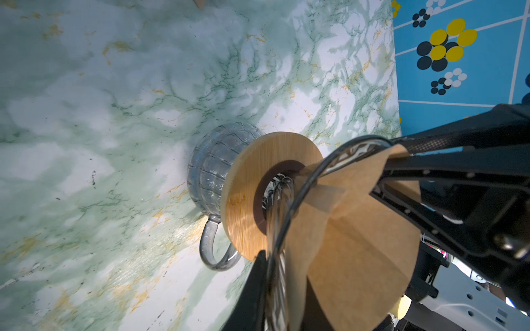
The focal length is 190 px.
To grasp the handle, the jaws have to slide left.
